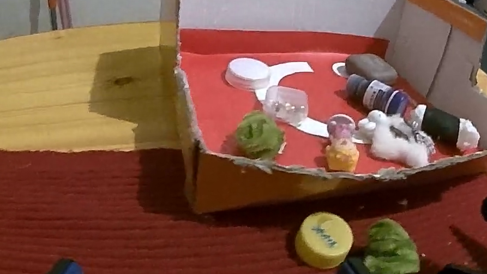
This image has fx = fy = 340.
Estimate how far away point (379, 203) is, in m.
0.198
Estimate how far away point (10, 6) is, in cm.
107.7
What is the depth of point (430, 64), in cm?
29.5
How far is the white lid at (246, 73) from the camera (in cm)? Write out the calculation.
Real span ~ 3.8 cm
Endpoints: (226, 71), (269, 76)
Apparent span = sqrt((269 - 226)**2 + (76 - 71)**2) = 43 px
Depth = focal length * real span / apparent span = 340 * 3.8 / 43 = 30.0 cm
